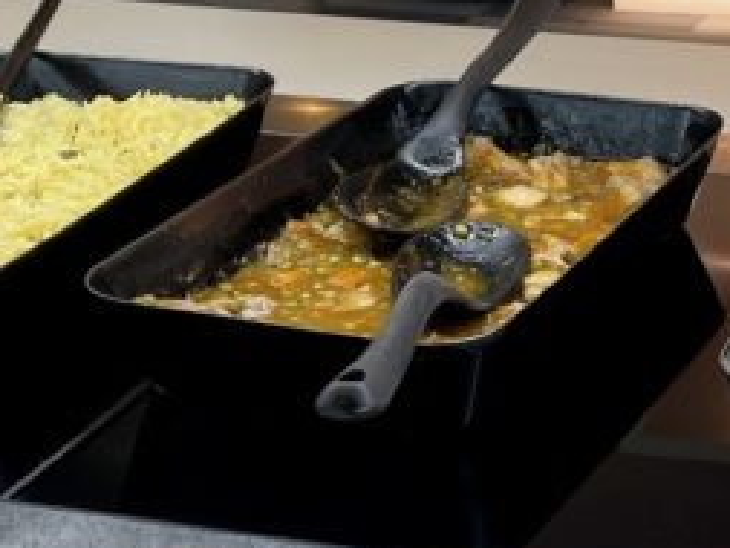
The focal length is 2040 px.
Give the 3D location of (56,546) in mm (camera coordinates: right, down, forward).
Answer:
(-131, 117, 908)

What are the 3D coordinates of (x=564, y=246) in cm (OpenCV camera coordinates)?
(10, -1, 101)

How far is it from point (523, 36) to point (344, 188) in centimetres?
13

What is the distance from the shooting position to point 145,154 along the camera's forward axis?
3.76 feet

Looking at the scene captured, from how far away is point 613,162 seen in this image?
1.11m

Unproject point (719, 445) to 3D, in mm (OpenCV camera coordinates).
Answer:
(163, 79, 924)

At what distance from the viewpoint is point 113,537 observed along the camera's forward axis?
91 cm

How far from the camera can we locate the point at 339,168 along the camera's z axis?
1.11 meters

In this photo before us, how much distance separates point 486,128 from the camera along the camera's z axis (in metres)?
1.15

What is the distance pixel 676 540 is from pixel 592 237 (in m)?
0.21

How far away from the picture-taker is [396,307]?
2.79ft

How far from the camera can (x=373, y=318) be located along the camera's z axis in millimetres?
963

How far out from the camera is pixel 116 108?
1.21 meters

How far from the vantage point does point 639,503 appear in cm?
89
